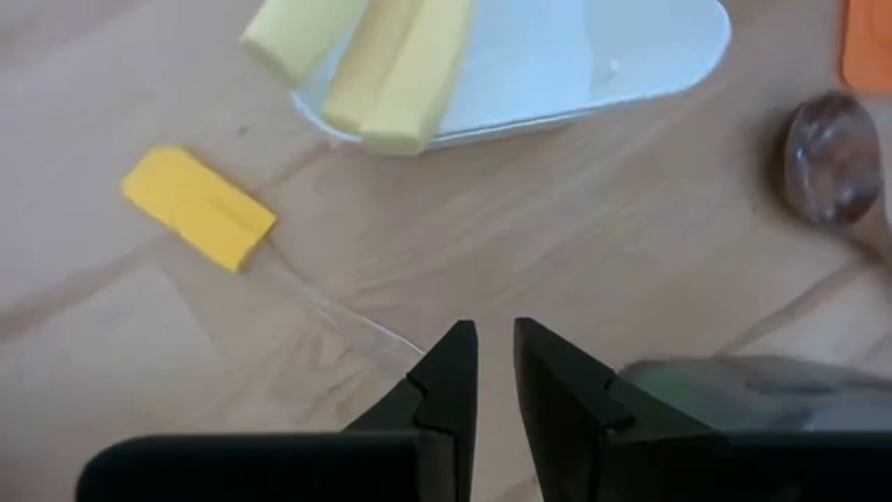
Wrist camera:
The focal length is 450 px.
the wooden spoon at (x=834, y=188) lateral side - Right.
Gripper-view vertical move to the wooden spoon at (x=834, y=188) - Up.
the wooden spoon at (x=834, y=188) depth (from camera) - 21.3 centimeters.
